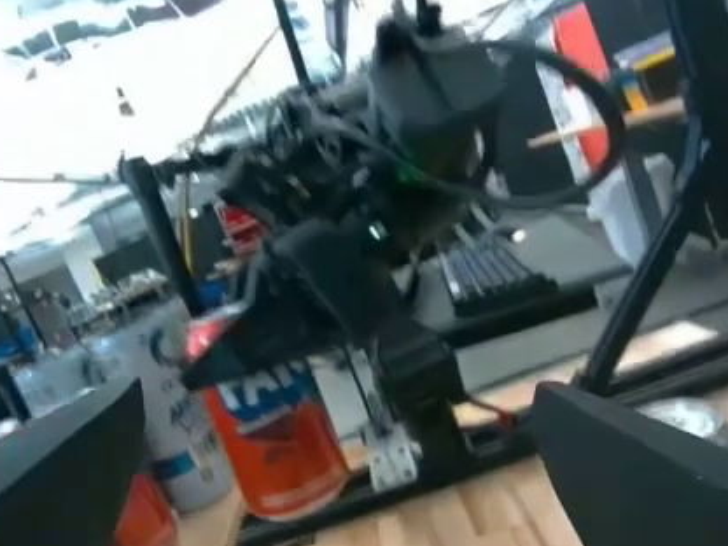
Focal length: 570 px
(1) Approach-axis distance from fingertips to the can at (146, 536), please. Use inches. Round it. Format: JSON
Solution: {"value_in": 8}
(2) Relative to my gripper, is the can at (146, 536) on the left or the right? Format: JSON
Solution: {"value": "left"}
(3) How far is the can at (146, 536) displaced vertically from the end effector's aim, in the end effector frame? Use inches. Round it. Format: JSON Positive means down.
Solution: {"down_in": 9}
